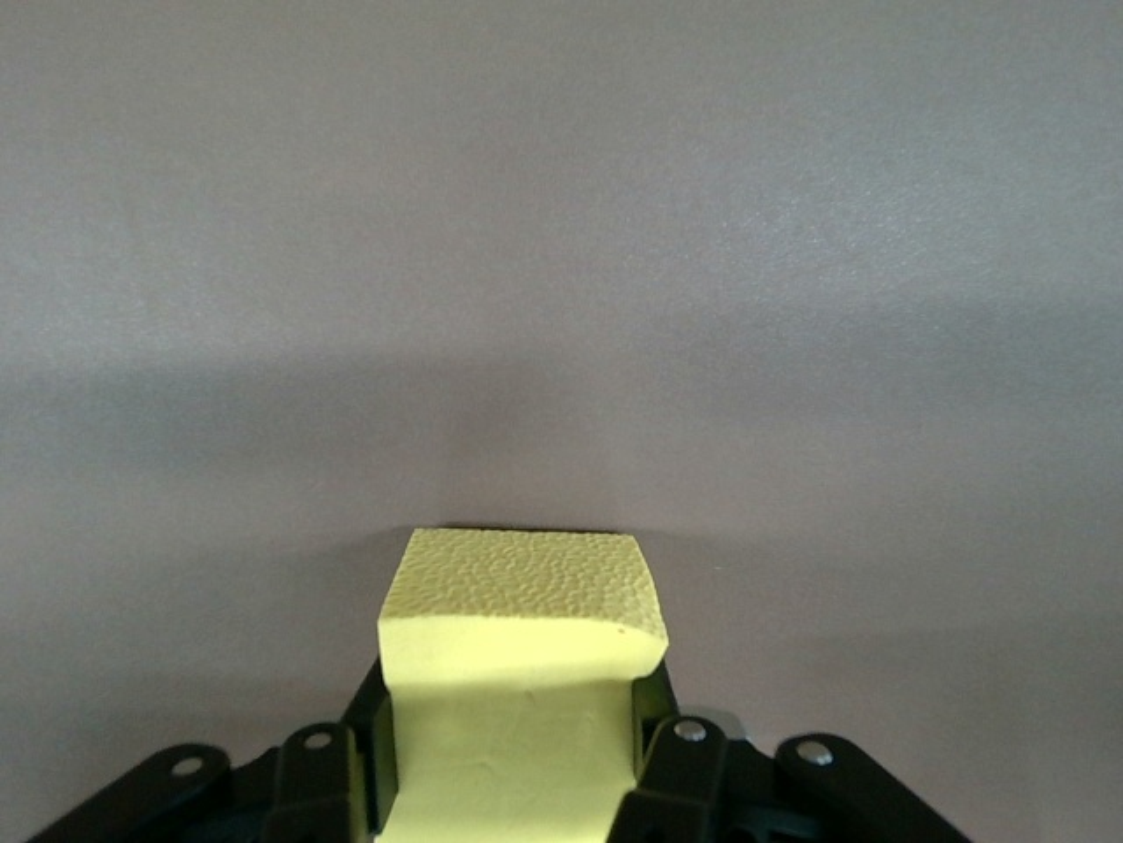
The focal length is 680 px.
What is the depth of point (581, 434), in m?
0.193
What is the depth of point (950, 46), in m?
0.181
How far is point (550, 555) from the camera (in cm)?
16.8
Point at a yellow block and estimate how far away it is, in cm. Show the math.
Location: (516, 636)
Endpoints: (388, 685), (629, 685)
Size in pixels = 629 − 388 = 241 px
Actual size ≈ 4.8 cm
Depth = focal length × actual size ÷ size in pixels = 680 × 4.8 ÷ 241 = 13.5 cm
